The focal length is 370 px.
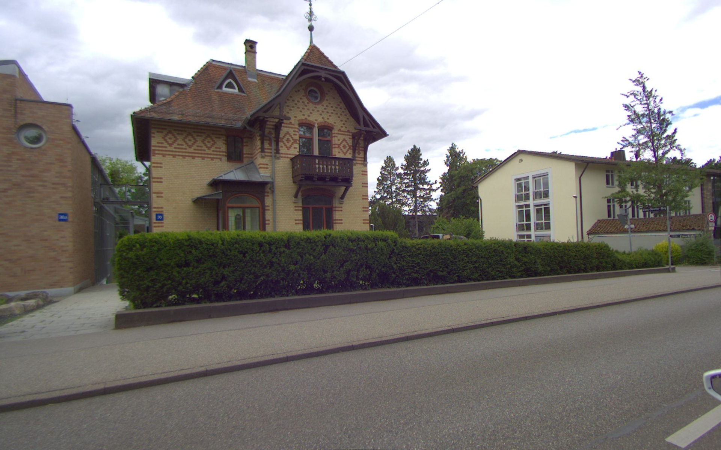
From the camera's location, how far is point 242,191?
1660 cm

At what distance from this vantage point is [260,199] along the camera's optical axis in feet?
55.2

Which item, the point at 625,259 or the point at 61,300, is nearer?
the point at 61,300

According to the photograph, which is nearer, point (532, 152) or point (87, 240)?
point (87, 240)

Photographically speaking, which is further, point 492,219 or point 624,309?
point 492,219

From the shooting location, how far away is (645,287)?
10303 mm

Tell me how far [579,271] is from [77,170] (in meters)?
21.6

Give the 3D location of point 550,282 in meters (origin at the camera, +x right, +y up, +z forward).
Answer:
(5.92, -1.66, 11.69)

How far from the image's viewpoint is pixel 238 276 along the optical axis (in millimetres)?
7992

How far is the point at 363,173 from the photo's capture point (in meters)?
19.8

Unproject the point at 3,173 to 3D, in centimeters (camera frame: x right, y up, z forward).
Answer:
(-1322, 192, 1358)

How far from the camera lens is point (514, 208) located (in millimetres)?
39316

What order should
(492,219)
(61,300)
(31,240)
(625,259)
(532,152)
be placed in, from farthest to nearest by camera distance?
(492,219) → (532,152) → (625,259) → (31,240) → (61,300)

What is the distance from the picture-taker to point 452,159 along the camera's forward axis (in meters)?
76.3

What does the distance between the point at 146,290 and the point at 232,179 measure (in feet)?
31.9

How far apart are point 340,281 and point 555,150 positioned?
1542 inches

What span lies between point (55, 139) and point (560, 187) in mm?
36169

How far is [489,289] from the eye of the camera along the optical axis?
10153mm

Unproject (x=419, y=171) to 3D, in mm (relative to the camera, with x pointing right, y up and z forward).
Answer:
(10225, 9811, 67603)

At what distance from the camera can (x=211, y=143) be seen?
56.5 feet

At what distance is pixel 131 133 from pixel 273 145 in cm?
722

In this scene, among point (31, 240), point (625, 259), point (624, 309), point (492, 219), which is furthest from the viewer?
point (492, 219)

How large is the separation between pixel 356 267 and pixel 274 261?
2.19 m
